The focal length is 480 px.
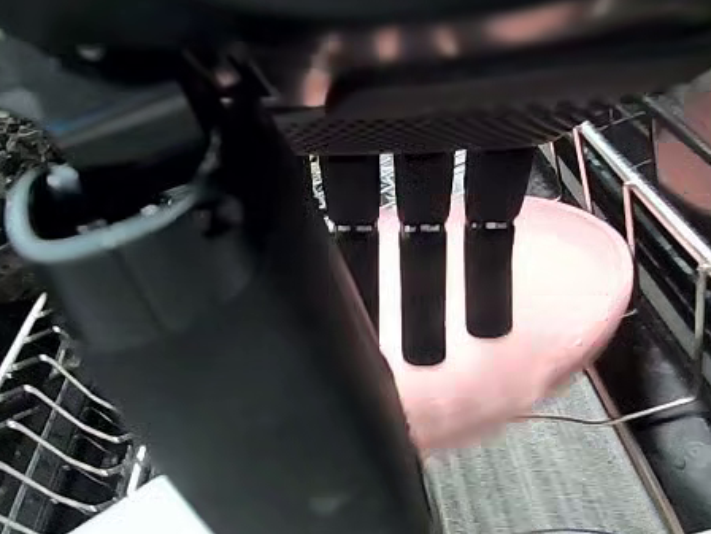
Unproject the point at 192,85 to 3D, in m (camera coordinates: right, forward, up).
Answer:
(-0.016, 0.049, 0.018)

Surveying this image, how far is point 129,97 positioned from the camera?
4.9 cm

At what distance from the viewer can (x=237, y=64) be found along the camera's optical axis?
5.2cm

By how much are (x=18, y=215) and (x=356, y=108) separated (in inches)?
1.56

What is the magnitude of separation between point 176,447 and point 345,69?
48mm

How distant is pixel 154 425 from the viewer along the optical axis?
0.183ft

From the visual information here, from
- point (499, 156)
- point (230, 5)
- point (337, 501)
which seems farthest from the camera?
point (499, 156)

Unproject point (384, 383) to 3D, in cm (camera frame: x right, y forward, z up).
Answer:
(0.4, 6.8, -1.7)

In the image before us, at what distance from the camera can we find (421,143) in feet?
0.273

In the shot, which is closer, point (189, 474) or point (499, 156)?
point (189, 474)

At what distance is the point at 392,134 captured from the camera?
7.9 cm

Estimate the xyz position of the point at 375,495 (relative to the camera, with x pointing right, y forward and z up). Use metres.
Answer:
(0.003, 0.069, -0.033)

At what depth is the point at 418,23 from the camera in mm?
47

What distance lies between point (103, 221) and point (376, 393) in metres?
0.039

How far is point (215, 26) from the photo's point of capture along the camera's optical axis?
0.154 feet

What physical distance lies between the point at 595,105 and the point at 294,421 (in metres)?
0.057

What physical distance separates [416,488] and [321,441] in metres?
0.026

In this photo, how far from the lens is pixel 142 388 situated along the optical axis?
5.3cm

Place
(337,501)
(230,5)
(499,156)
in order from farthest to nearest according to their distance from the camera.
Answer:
(499,156)
(337,501)
(230,5)

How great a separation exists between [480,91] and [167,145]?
3.6 cm

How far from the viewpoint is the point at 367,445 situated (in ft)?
0.212

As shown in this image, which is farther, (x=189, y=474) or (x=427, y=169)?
(x=427, y=169)

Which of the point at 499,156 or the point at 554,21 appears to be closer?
the point at 554,21
